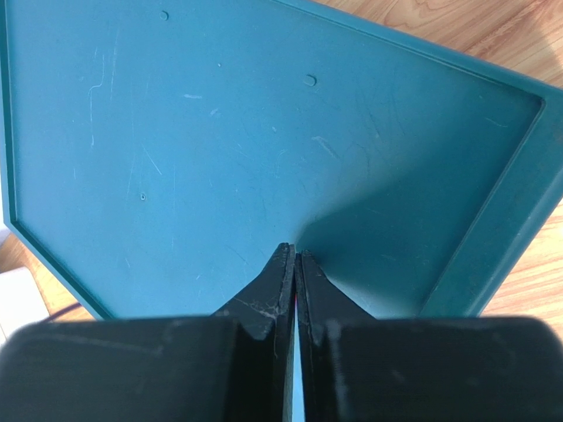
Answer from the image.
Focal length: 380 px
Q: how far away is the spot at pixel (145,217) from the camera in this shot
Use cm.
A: ~21.6 cm
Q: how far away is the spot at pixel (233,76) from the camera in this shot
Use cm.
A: ~15.8 cm
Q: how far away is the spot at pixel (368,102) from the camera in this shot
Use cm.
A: ~12.6 cm
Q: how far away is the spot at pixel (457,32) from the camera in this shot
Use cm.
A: ~23.7 cm
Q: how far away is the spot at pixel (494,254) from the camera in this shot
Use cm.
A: ~10.9 cm
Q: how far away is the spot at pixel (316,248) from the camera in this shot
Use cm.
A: ~15.1 cm
